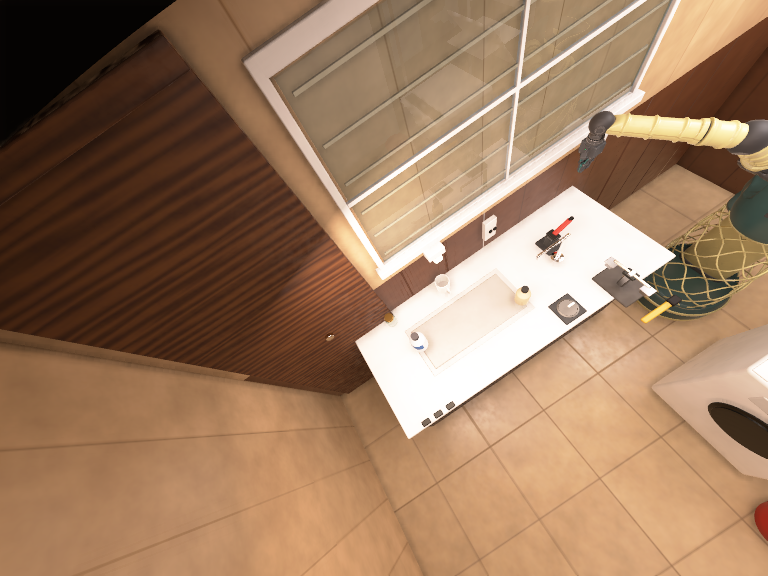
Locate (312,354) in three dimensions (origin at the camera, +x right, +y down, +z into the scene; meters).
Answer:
(-0.427, 0.397, 1.717)

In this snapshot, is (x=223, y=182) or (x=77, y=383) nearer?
(x=223, y=182)

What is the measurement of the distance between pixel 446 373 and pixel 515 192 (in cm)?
108.1

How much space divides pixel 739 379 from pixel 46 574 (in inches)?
100.76

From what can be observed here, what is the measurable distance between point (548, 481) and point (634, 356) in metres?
1.133

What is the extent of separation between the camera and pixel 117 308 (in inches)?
33.57

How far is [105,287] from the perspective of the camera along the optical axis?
78.8 centimetres

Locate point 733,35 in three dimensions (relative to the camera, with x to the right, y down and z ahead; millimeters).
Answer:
(1850, -1336, 1524)

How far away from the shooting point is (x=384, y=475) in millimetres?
2347

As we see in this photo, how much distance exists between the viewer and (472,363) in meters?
1.630

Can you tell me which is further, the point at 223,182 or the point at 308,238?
the point at 308,238

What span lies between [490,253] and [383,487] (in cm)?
200.6

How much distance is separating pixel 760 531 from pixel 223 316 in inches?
123.59

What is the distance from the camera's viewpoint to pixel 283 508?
4.246 feet

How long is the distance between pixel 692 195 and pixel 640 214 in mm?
431

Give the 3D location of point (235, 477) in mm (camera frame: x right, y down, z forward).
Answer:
(-605, 773, 1174)

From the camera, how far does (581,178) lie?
1.876 metres

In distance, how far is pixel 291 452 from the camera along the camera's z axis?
5.190ft

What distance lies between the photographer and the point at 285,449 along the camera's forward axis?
1.553m

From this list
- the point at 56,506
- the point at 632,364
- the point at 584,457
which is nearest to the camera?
the point at 56,506

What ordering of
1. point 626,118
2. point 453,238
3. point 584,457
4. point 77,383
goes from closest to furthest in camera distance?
point 77,383
point 626,118
point 453,238
point 584,457

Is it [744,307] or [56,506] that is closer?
[56,506]

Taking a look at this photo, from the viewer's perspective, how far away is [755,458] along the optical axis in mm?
1602
